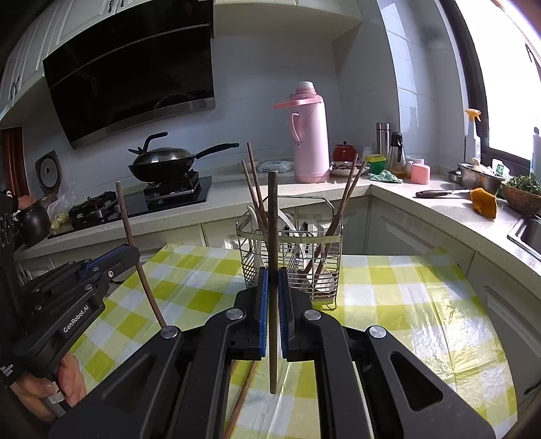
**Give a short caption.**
A wire basket holding long sticks stands on a yellow and white checked surface in a kitchen.

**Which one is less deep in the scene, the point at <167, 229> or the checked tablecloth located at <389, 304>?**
checked tablecloth located at <389, 304>

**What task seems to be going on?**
The black gripper seems to be handling long, thin sticks at a wire basket, though the exact goal isn't clear.

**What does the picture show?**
A kitchen with a wok on a stove, a pink flask on the counter, and black gripper parts in front of a wire basket with long sticks.

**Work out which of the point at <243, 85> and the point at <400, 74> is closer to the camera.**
point at <400, 74>

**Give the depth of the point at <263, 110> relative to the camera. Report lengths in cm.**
103.7

